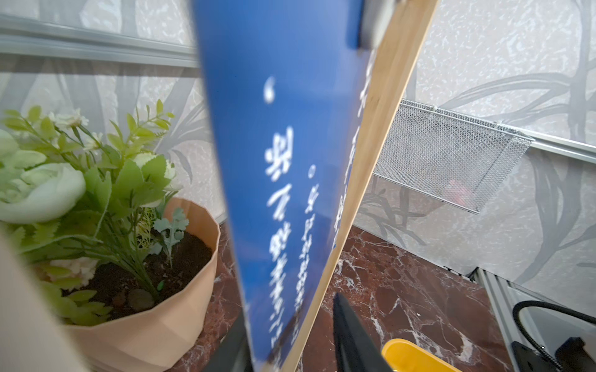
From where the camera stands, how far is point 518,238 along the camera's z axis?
1.863ft

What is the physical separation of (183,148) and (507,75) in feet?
2.43

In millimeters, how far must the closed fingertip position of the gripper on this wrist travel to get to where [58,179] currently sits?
194

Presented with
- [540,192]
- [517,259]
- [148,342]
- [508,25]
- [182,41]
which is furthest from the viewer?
[517,259]

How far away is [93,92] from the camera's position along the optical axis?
289mm

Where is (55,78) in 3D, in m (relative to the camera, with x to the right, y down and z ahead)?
(-0.294, -0.121, 0.253)

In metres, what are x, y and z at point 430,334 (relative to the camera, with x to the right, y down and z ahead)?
(0.283, 0.296, 0.439)

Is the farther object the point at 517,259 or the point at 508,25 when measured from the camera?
the point at 517,259

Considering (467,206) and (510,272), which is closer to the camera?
(467,206)

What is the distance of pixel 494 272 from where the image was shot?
62.5 cm

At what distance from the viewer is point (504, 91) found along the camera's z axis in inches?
19.04

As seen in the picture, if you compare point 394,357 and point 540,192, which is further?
point 540,192

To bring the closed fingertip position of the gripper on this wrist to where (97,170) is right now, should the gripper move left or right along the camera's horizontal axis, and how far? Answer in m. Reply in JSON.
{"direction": "left", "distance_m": 0.166}

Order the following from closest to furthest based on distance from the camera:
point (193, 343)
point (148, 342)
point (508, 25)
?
point (148, 342) → point (193, 343) → point (508, 25)

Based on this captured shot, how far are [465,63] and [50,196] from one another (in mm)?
731

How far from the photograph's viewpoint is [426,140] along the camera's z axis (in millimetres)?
568

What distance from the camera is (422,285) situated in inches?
21.33

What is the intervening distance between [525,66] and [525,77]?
2.2 centimetres

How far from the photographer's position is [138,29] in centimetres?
30.9

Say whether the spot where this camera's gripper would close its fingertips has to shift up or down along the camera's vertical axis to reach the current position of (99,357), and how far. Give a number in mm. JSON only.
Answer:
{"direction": "down", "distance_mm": 123}

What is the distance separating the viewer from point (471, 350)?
428 millimetres

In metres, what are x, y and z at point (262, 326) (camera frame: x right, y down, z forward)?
(-0.010, 0.039, 0.061)

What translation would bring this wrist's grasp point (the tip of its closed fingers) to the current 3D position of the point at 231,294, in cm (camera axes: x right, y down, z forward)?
(-13.4, 15.9, 33.2)

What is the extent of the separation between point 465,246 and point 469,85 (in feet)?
1.43

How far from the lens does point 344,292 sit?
1.581 feet

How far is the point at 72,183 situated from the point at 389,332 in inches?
20.90

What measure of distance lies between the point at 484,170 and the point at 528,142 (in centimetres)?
11.2
